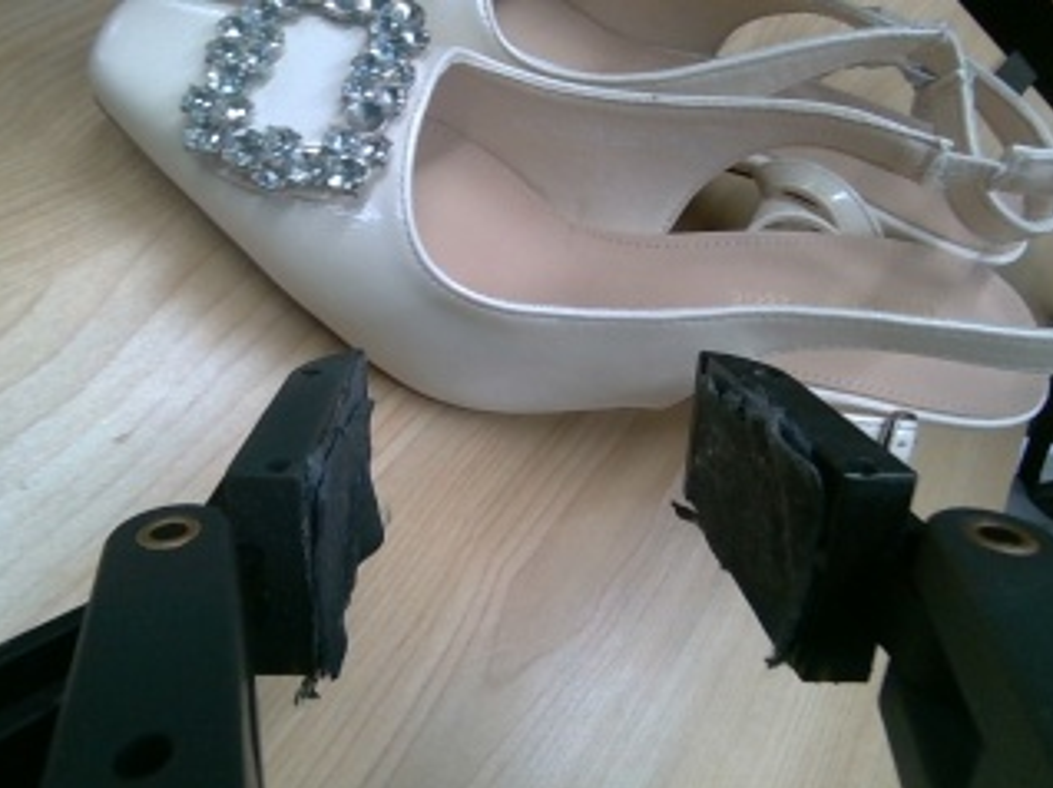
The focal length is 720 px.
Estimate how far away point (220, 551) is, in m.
0.07
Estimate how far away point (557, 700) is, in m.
0.17
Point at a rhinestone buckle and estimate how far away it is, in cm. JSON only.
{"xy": [283, 163], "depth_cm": 14.3}
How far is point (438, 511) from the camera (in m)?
0.17
